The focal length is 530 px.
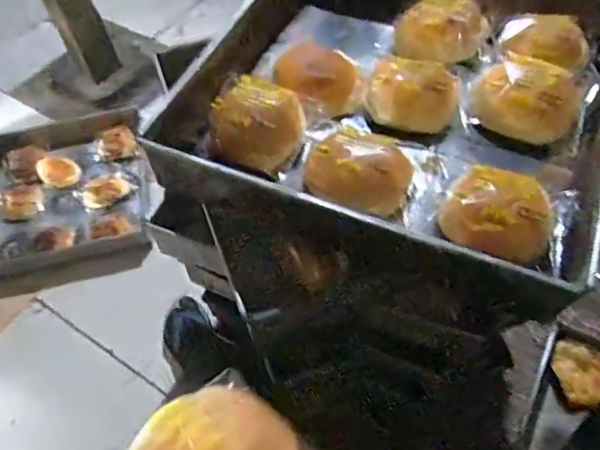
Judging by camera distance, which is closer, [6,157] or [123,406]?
[123,406]

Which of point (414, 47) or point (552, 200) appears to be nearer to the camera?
point (552, 200)

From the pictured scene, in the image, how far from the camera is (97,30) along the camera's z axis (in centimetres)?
140.0

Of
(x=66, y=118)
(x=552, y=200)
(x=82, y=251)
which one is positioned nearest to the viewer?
(x=552, y=200)

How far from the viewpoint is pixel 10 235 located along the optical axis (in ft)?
4.191

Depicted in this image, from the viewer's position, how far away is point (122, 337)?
109.3 cm

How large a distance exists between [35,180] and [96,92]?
1.002 feet

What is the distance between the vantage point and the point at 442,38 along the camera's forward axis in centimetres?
63.5

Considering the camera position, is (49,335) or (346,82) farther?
(49,335)

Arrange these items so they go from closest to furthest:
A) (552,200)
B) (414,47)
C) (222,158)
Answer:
(552,200) < (222,158) < (414,47)

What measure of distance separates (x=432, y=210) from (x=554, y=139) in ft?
0.518

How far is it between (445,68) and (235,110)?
0.805ft

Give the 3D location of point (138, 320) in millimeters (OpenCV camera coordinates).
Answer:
(-340, 200, 1105)

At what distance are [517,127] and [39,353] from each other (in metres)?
1.017

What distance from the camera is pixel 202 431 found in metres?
0.346

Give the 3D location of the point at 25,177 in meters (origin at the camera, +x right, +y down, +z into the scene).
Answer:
(-0.703, -0.122, 1.348)

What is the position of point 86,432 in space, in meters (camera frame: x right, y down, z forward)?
(-0.428, 0.415, 1.053)

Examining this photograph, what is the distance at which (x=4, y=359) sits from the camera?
3.581ft

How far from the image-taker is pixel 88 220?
1288 mm

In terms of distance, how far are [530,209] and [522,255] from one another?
4.2 cm

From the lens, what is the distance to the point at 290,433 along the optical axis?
13.64 inches

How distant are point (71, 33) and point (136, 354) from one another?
861 mm

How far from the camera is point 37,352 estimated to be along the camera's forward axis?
43.50 inches
